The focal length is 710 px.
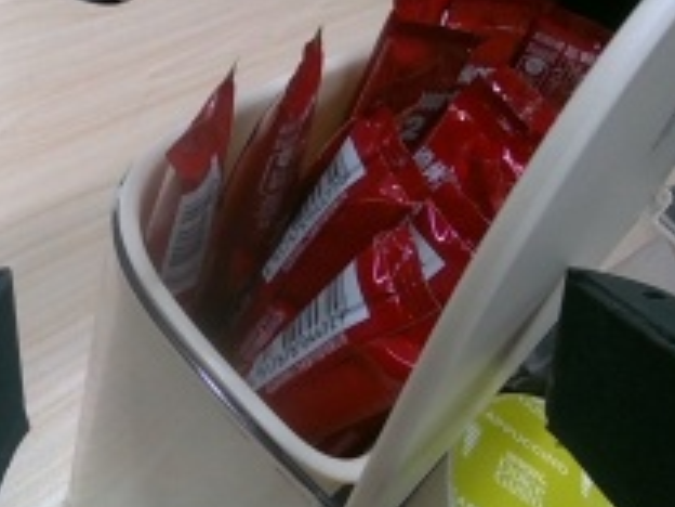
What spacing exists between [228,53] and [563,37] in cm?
26.5

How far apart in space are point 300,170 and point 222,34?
0.319 m

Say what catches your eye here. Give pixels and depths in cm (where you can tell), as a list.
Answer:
- box wall [176, 489]: 13.3 cm
- slanted lid [631, 151]

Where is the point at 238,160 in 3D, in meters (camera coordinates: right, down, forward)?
(-0.021, -0.019, 0.145)

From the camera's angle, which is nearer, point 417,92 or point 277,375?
point 277,375

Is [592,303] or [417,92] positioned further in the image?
[417,92]

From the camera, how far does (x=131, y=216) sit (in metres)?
0.122

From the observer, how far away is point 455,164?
0.517ft

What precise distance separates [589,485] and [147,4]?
0.384 metres

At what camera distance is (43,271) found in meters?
0.267

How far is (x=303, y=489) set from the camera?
0.338ft

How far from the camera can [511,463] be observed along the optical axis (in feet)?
0.470

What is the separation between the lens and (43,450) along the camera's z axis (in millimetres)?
220

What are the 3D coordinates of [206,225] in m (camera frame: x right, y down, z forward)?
(-0.024, -0.005, 0.126)

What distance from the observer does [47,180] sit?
0.983 ft

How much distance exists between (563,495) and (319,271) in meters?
0.064

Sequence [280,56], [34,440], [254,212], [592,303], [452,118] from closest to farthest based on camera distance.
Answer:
[592,303] → [254,212] → [452,118] → [34,440] → [280,56]

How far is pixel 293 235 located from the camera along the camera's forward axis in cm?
14.6
